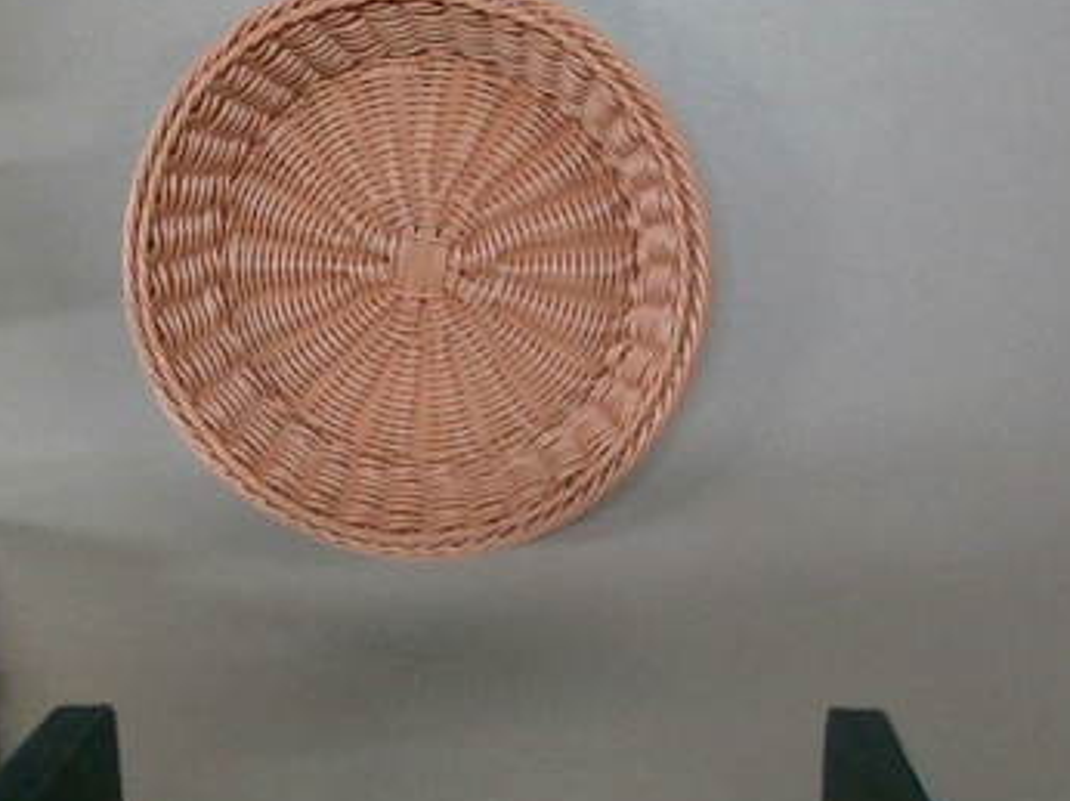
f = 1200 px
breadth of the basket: 0.291 m
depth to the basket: 0.638 m
